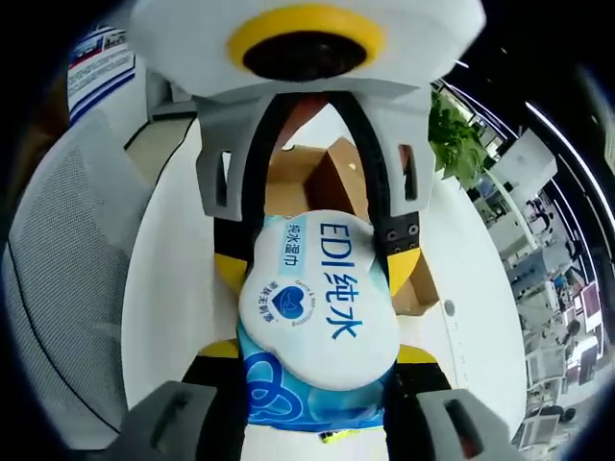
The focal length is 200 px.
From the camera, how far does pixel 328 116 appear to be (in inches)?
25.51

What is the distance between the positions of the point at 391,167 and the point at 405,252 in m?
0.047

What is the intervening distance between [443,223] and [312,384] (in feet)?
2.044

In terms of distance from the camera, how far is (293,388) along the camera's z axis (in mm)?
67

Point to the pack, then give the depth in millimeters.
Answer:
(317,307), 83 millimeters

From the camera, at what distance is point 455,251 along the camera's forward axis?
48.7 cm

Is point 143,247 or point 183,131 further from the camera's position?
point 183,131

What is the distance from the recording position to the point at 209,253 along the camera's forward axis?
0.860ft

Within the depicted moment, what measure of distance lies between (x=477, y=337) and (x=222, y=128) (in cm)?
60.2

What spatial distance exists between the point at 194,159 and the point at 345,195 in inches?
12.56

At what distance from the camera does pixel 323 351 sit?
72mm

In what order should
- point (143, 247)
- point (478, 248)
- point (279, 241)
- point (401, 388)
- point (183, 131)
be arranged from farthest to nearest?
point (183, 131)
point (478, 248)
point (143, 247)
point (279, 241)
point (401, 388)

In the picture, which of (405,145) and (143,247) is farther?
(143,247)

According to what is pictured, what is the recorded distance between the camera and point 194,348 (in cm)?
19.3

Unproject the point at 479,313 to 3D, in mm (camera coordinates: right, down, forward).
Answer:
(445, 179, 402)

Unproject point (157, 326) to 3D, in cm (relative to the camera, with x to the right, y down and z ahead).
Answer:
(-20.3, 9.9, 18.5)

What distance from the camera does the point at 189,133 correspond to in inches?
14.69

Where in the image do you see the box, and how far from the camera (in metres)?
(327,173), 0.332 metres

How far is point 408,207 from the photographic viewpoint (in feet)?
0.282
